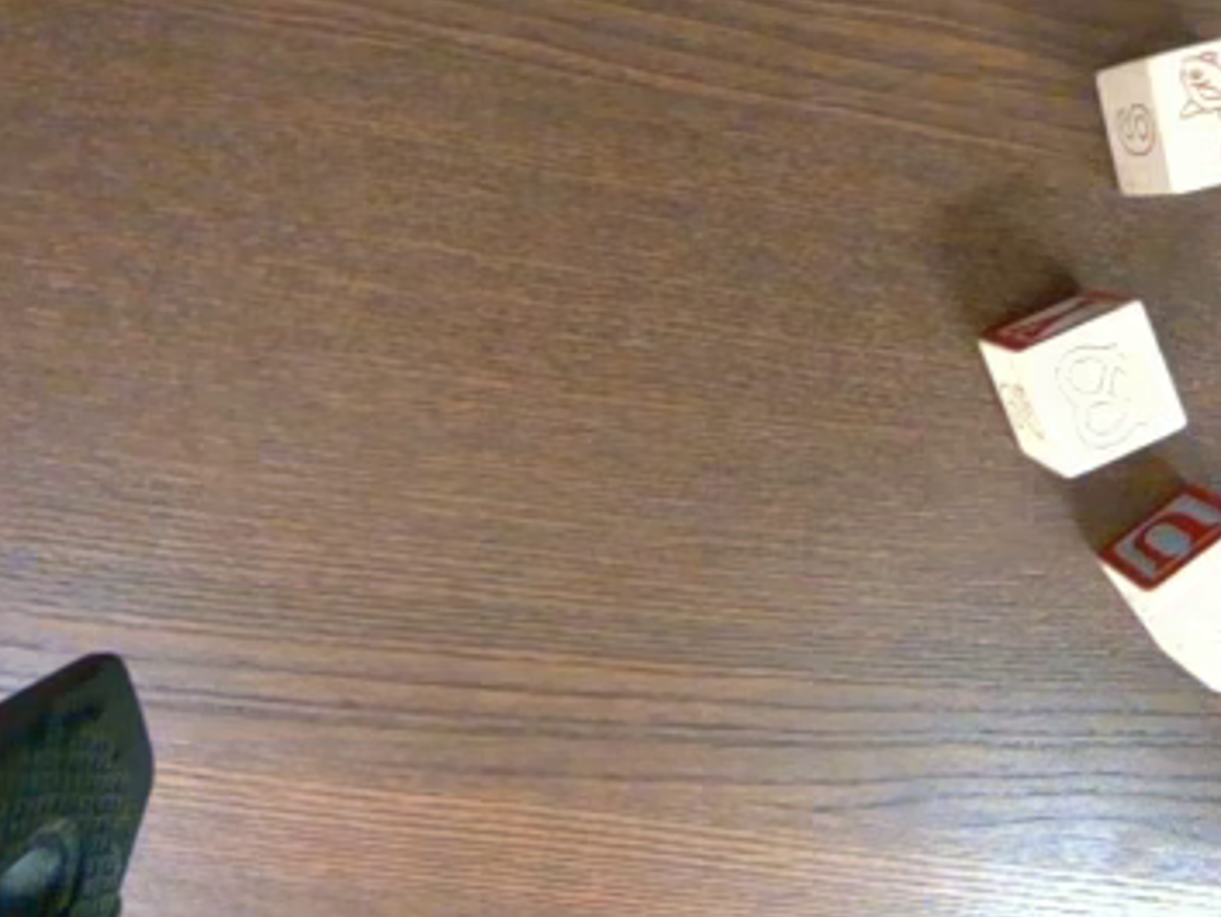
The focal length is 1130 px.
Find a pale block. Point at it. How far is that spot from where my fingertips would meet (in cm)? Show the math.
Where the fingertips would meet: at (696, 712), depth ≈ 9.5 cm
Pale block: at (1198, 102), depth ≈ 24.0 cm
Ahead = object depth − fingertip depth = 24.0 − 9.5 = 14.5 cm
Right of the fingertips ≈ 10.6 cm
Down from the fingertips ≈ -7.9 cm
Total distance = √(ahead² + right² + down²) = √(14.5² + 10.6² + (-7.9)²) = 19.6 cm
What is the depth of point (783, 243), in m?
0.267
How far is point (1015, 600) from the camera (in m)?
0.278
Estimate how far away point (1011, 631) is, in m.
0.279
